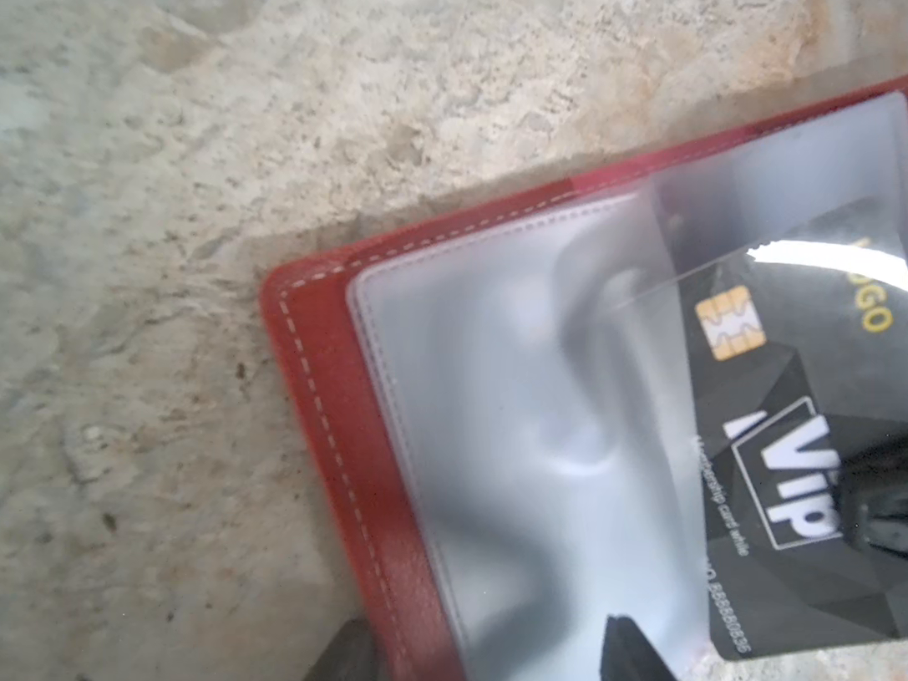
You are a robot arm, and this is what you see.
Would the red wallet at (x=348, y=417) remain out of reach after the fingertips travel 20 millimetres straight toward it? Yep
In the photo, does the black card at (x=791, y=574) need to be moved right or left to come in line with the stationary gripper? left
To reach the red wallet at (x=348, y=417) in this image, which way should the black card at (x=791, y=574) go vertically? up
